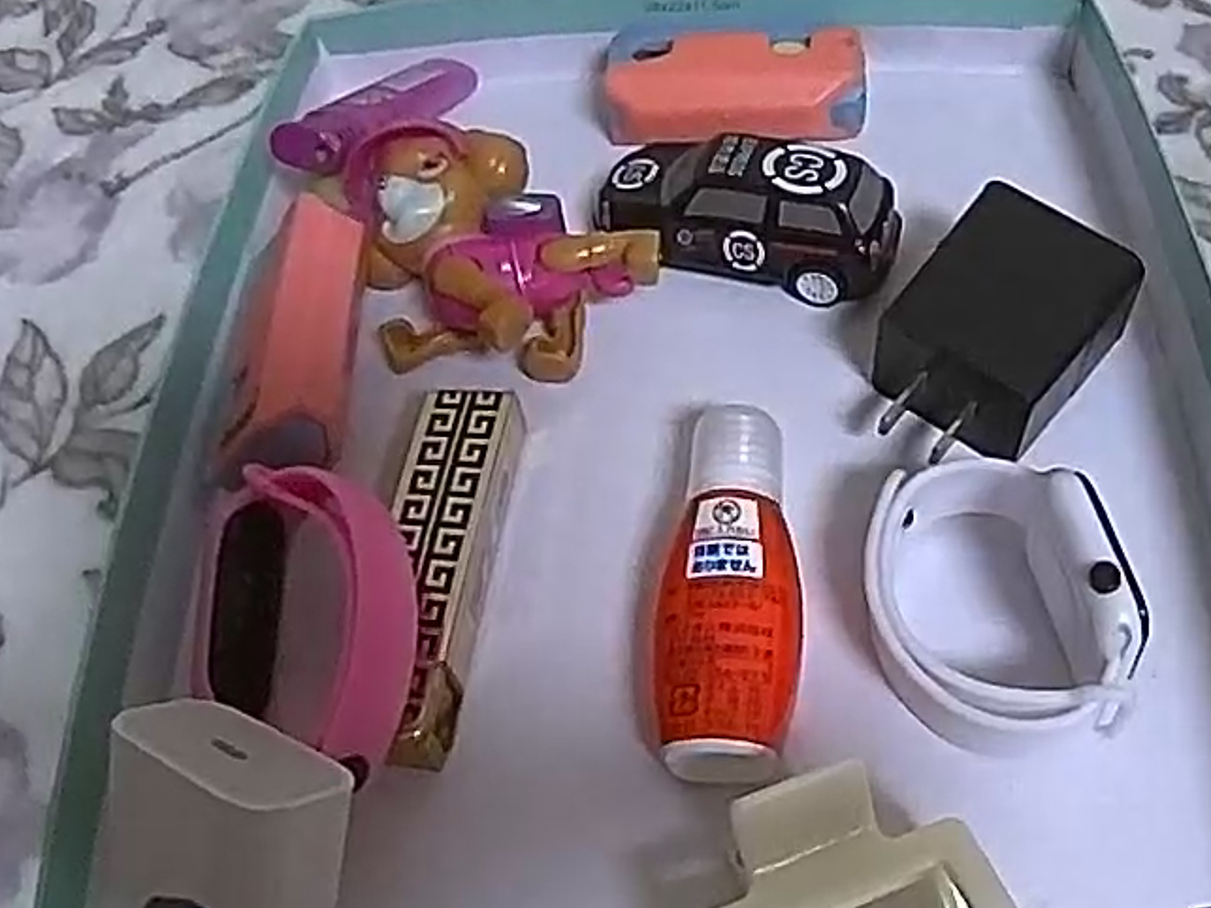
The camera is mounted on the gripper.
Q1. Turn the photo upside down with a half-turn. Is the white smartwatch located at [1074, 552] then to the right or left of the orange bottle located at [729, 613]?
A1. left

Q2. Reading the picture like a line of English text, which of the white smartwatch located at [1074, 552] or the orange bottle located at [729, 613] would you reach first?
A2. the orange bottle

